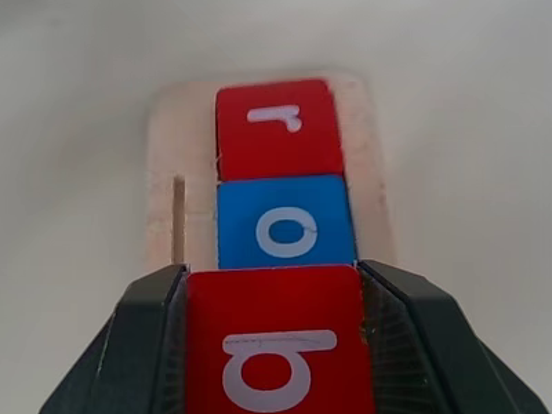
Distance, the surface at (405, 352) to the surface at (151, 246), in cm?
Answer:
Approximately 7.5 cm
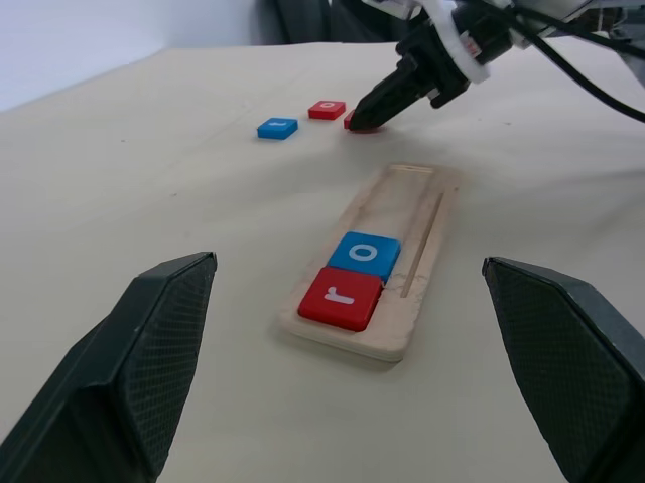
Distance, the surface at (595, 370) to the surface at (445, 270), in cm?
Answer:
Approximately 15.4 cm
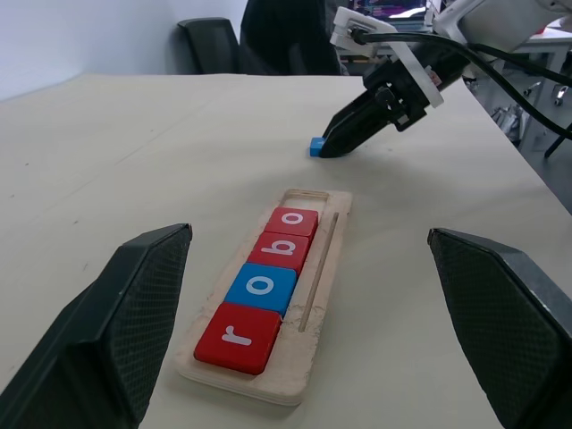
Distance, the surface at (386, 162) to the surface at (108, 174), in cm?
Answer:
Approximately 27.4 cm
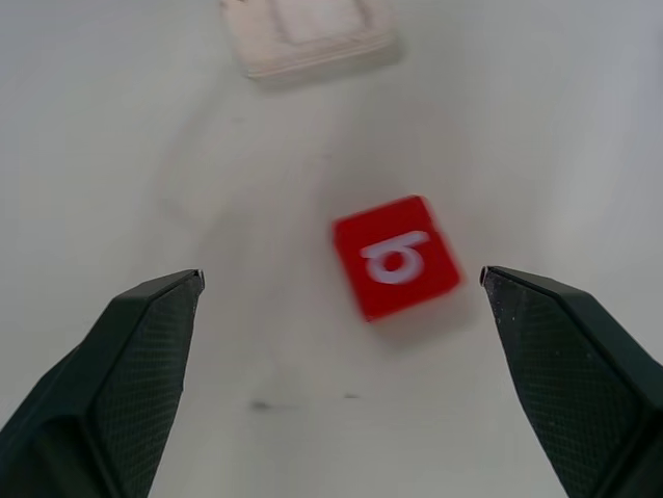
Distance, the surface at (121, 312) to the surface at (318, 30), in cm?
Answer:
Approximately 15.7 cm
